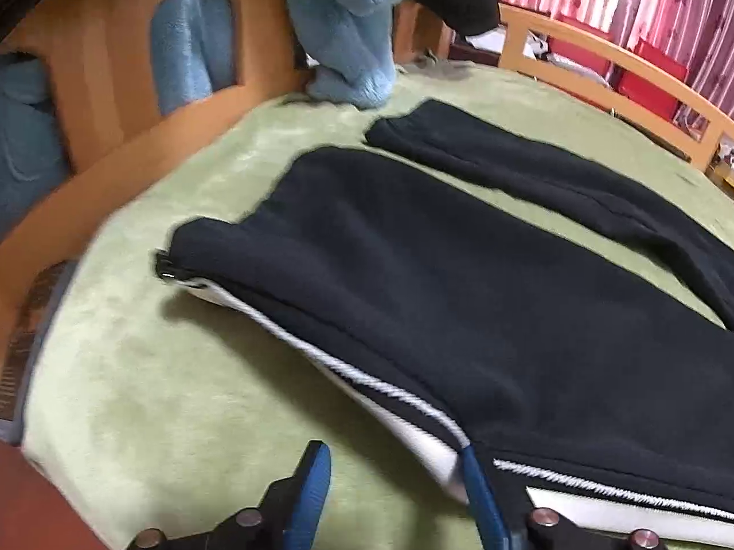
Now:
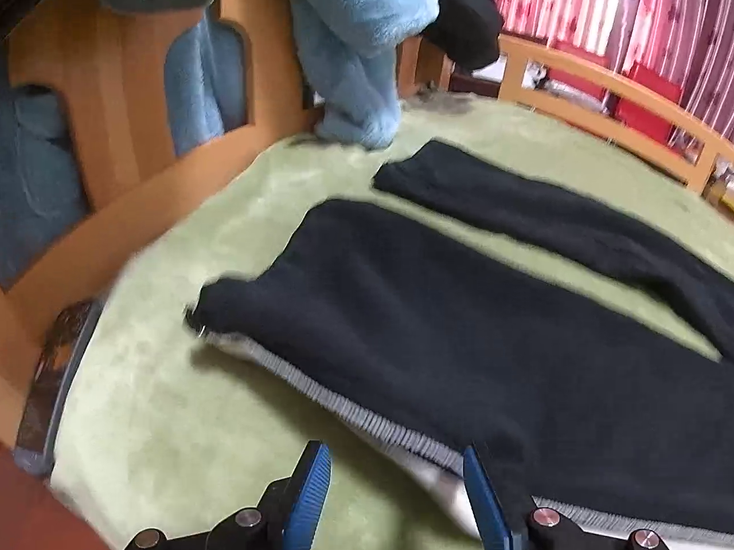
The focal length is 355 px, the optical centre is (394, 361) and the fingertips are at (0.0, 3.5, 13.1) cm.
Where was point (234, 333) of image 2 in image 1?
[204, 278]
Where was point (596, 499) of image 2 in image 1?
[598, 471]
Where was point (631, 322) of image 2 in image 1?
[635, 281]
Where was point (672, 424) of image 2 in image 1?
[677, 390]
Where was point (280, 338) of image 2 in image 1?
[256, 285]
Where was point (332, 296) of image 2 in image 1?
[317, 246]
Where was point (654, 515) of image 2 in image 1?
[661, 491]
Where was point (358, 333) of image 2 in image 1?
[343, 278]
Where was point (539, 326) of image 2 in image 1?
[540, 279]
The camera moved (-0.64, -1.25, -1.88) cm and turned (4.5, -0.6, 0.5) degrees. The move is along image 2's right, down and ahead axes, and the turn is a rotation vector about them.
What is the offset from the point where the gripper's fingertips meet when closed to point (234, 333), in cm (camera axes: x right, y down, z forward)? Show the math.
Match in image 1: (204, 278)
Lens distortion: too large to triangulate
Depth by eye ≈ 17.7 cm
Right of the camera ≈ -8.6 cm
Down from the camera ≈ -1.5 cm
Offset = (right, down, depth) − fingertips = (-8.6, -1.5, 17.7) − (0.0, 3.5, 13.1) = (-8.6, -5.0, 4.6) cm
Between the fingers? no
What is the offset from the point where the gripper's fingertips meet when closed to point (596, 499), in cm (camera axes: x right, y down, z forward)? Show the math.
Match in image 1: (598, 471)
Lens distortion: too large to triangulate
Depth by eye ≈ 16.6 cm
Right of the camera ≈ 11.4 cm
Down from the camera ≈ 7.9 cm
Offset = (right, down, depth) − fingertips = (11.4, 7.9, 16.6) − (0.0, 3.5, 13.1) = (11.4, 4.4, 3.5) cm
Between the fingers? no
